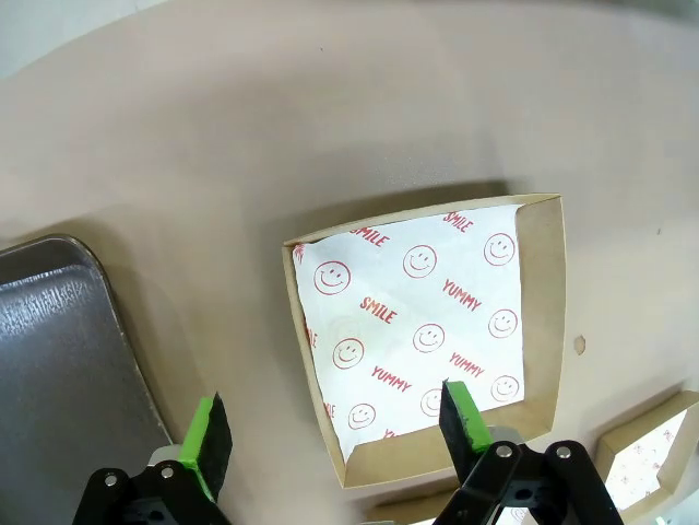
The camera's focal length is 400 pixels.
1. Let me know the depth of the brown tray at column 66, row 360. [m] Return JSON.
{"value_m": 0.20}
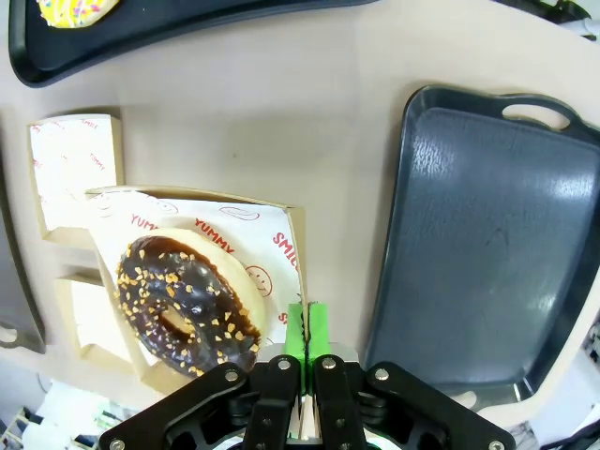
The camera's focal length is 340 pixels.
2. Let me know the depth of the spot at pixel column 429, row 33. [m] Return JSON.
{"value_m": 0.25}
